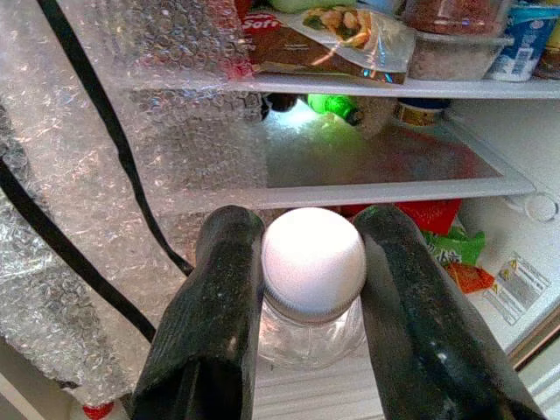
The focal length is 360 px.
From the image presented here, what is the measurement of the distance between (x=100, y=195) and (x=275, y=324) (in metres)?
0.20

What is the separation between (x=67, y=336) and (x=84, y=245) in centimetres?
8.5

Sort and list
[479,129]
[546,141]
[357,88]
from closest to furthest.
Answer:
[357,88] < [546,141] < [479,129]

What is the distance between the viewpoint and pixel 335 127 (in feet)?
2.16

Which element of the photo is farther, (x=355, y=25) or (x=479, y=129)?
(x=479, y=129)

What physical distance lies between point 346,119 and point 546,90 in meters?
0.30

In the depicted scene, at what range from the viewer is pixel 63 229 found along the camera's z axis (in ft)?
0.77

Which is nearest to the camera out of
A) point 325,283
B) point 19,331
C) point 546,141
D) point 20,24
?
point 325,283

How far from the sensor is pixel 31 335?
272 mm

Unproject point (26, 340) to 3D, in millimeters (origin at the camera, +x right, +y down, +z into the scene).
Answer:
(-201, 104, 275)

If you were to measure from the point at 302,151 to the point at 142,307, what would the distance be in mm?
365

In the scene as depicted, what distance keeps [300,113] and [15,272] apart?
54.3cm

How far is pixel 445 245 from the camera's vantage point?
55.7 centimetres

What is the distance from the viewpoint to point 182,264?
1.035 ft

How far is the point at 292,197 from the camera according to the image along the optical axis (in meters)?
0.46

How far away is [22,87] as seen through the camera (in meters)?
0.19

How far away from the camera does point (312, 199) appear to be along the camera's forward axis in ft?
1.50

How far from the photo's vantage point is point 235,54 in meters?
0.29

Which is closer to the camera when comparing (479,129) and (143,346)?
(143,346)

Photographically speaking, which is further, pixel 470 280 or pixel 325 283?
pixel 470 280

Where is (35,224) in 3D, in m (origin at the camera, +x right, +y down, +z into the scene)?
(-0.156, 0.010, 0.221)

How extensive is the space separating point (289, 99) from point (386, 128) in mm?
194

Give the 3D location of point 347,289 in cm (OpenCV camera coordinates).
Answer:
(1.5, 1.9, 8.3)
